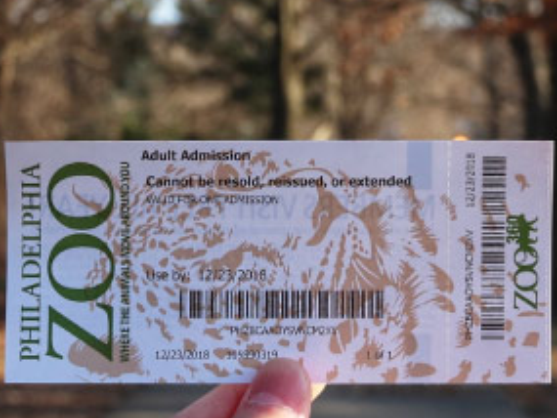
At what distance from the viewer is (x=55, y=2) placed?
58.6 ft

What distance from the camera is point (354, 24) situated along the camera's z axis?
21612 millimetres

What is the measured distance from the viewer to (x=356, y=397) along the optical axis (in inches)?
507

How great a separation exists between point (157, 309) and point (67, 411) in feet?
35.2

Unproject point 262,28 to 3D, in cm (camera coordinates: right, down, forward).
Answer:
(-41, -472, 3496)

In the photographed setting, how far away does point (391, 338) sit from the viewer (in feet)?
5.30

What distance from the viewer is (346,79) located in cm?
3961

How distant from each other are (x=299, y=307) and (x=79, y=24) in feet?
68.3

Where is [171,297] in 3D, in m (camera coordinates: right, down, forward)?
(-0.13, 0.11, 1.61)

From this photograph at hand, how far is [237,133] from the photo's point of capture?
3661 centimetres

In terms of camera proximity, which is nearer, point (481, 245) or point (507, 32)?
point (481, 245)

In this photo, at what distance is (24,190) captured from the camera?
1.62 metres

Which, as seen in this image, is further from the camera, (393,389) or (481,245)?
(393,389)

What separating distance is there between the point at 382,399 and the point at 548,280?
11.4 m

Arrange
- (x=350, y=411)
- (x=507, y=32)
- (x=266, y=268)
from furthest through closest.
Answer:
(x=507, y=32) > (x=350, y=411) > (x=266, y=268)

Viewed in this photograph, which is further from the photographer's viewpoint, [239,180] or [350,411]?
[350,411]

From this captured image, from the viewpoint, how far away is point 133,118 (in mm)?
33153

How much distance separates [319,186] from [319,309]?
150mm

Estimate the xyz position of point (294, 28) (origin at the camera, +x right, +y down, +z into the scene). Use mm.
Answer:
(314, -3668, 27168)

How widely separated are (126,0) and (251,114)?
2045cm

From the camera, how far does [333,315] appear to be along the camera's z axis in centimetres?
162

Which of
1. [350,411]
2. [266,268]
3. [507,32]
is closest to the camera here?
[266,268]

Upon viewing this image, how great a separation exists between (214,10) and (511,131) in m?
14.8
